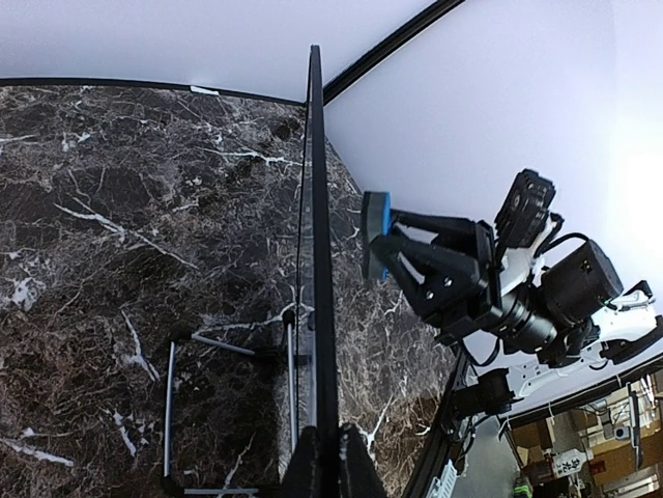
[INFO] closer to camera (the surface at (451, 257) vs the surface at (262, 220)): The surface at (451, 257)
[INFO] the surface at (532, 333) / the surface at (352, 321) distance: 12.1 in
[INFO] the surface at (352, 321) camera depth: 21.5 in
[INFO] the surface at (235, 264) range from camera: 16.6 in
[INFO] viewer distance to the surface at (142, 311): 11.9 in
